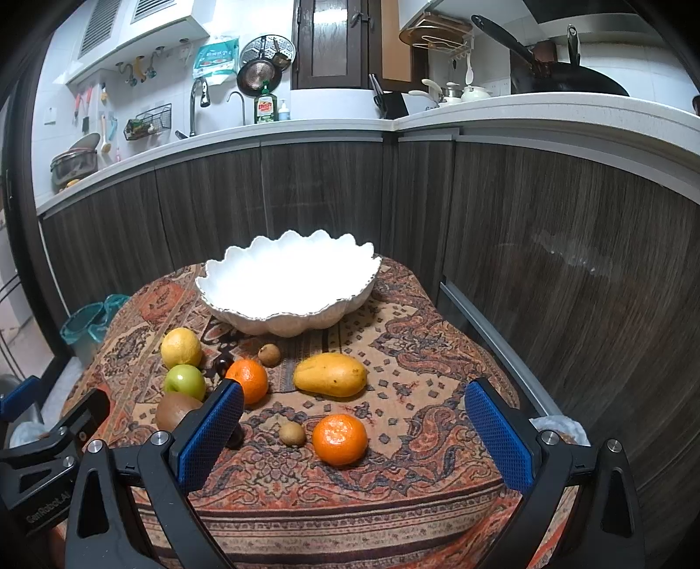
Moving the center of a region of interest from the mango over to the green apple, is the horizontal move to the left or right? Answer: left
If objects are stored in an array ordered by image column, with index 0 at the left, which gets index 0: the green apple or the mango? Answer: the green apple
